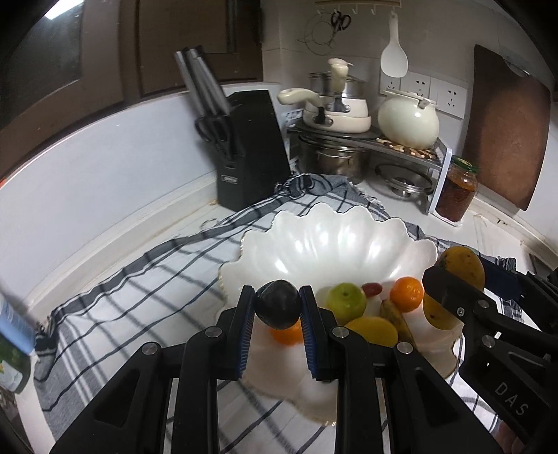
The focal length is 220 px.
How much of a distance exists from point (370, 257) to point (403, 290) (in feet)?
0.290

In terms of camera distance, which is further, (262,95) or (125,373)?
(262,95)

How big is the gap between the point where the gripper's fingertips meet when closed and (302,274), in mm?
169

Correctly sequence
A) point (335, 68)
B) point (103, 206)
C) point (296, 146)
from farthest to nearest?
point (296, 146)
point (103, 206)
point (335, 68)

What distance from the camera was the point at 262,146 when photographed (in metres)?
0.378

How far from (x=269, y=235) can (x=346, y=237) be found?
0.119 meters

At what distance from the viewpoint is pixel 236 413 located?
0.532 ft

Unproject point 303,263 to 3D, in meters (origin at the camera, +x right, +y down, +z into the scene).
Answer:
(0.039, 0.037, 0.304)

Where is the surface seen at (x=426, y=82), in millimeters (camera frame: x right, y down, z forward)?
(400, -412, 353)

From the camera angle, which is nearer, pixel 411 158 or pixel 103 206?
pixel 103 206

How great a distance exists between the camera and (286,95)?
305 millimetres

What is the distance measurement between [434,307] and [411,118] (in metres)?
0.427

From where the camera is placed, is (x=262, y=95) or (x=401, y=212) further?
(x=401, y=212)

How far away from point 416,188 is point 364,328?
383 mm

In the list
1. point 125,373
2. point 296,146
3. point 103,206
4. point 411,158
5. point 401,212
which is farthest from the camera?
point 296,146

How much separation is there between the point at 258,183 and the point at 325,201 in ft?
0.484

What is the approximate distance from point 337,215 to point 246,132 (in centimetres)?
20.4

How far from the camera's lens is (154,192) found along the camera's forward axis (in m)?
0.364

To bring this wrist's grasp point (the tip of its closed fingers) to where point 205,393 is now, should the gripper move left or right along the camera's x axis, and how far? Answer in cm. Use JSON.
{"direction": "left", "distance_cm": 2.1}

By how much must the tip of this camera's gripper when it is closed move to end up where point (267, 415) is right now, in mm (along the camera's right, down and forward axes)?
(-9, 144, 30)

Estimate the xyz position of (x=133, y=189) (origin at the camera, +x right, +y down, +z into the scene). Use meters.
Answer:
(-0.263, -0.087, 0.324)

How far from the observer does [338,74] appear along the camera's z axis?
261 mm

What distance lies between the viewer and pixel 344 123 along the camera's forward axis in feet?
1.384

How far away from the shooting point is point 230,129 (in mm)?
309

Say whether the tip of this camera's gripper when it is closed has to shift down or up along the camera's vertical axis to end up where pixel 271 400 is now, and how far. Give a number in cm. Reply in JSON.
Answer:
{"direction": "down", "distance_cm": 13.2}

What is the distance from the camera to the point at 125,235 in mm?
328

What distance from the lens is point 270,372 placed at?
17.0cm
